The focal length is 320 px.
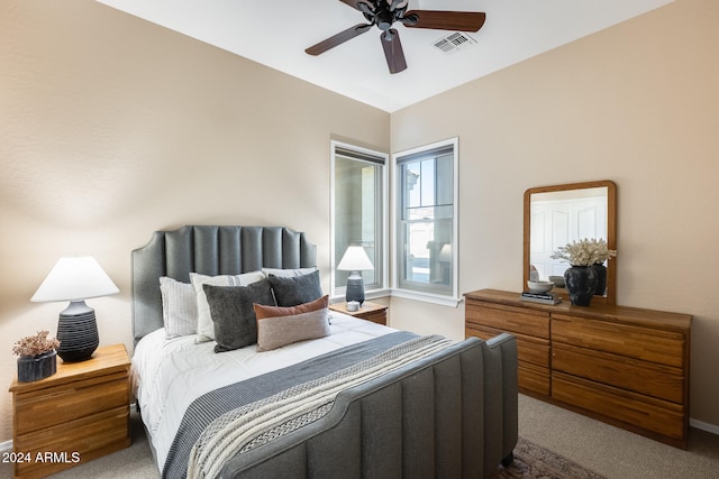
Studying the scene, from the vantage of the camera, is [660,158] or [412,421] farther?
[660,158]

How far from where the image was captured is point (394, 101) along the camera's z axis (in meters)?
4.03

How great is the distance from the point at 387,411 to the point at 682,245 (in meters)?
2.58

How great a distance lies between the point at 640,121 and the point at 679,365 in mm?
1774

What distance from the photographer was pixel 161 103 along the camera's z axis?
2.57 m

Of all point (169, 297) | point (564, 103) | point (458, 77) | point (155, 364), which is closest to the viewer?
point (155, 364)

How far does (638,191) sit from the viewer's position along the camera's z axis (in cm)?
250

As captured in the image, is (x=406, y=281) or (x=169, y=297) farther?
(x=406, y=281)

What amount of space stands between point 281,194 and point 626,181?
301 centimetres

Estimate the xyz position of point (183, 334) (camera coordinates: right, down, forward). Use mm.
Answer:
(-1239, 673, 2260)

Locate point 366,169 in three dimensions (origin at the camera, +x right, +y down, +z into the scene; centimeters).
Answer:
(10, -92, 425)

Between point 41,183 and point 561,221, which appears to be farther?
point 561,221

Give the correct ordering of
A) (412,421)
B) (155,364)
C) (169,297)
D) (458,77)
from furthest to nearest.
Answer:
(458,77) → (169,297) → (155,364) → (412,421)

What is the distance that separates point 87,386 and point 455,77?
158 inches

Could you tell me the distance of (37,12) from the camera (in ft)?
6.93

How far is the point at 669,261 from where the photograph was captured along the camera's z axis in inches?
93.4

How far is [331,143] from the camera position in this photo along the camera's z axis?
3.69 metres

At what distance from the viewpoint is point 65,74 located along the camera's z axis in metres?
2.19

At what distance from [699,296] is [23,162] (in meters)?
4.65

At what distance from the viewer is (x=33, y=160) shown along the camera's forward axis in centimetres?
209

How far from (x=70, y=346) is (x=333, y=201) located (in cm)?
253

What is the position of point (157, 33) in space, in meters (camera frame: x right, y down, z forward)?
(-1.60, -1.64, 2.55)

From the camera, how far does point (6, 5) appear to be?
2027 mm
